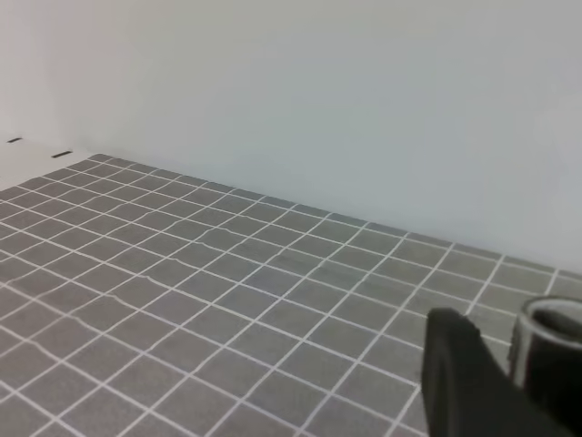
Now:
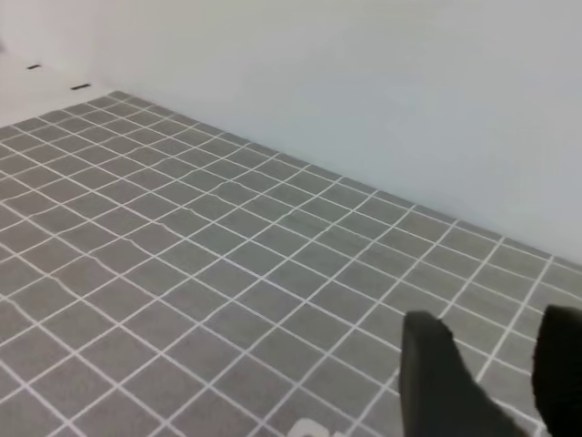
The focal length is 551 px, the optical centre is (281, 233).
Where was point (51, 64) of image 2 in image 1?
[31, 135]
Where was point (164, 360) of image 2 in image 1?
[152, 417]
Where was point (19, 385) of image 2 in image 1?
out of view
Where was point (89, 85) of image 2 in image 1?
[70, 151]
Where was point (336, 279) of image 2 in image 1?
[332, 314]
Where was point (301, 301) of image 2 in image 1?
[298, 341]
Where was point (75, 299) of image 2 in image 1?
[56, 362]
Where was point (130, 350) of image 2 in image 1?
[115, 411]
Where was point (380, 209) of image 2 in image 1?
[373, 240]
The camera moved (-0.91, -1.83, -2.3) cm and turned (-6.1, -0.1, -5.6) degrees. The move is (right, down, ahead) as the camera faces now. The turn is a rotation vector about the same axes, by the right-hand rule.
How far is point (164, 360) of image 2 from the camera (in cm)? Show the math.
Match in image 1: (152, 417)
Lens distortion: small
With the camera's turn undone = (152, 417) rotated by (6.1, 0.1, 5.6) degrees = (143, 341)
Disparity in x = 143 − 164 = -21 px
Pixels from centre = 143 − 281 = -138 px
Depth = (focal length × move right − pixels from centre × move ahead) ÷ disparity = (551 × (-0.91) − (-138) × (-2.3)) ÷ (-21) = (-501.41 − 317.4) ÷ (-21) = -818.81 ÷ (-21) = 39.0 cm
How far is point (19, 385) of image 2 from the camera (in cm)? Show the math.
Match in image 1: out of view, so can't triangulate
Estimated depth ≈ 37.2 cm
